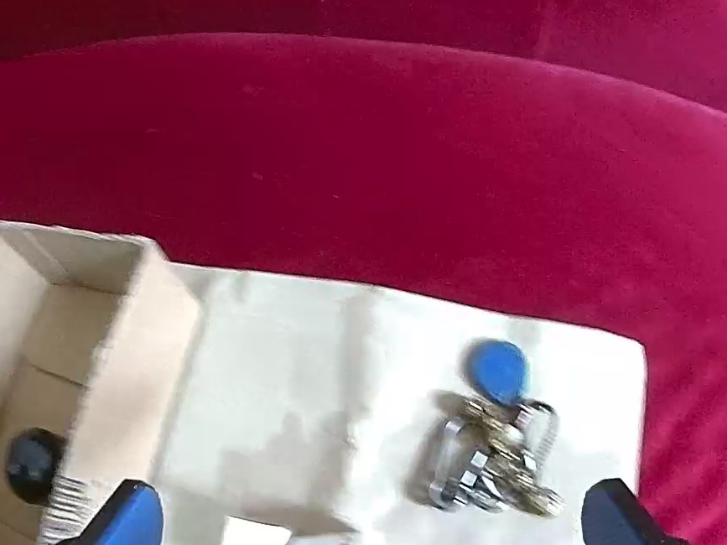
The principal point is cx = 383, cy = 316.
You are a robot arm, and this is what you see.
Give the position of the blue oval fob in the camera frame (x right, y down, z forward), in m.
[0.060, 0.016, 0.244]
